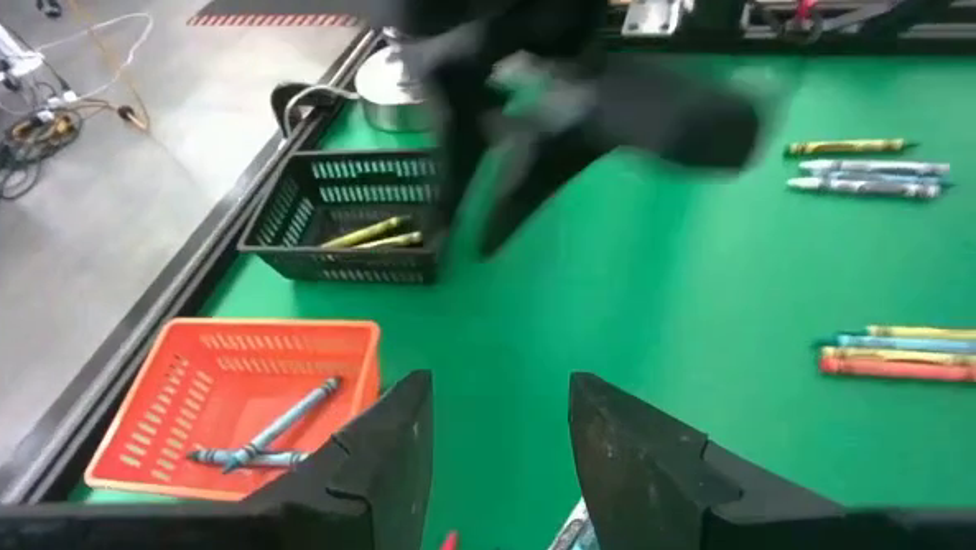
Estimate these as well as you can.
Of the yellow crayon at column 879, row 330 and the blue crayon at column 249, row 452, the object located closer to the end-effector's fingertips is the blue crayon.
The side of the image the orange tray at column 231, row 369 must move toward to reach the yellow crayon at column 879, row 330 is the right.
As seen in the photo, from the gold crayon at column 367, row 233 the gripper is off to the right.
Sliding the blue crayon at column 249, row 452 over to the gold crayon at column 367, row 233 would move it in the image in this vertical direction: up.
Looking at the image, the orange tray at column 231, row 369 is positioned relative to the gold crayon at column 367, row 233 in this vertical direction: down.
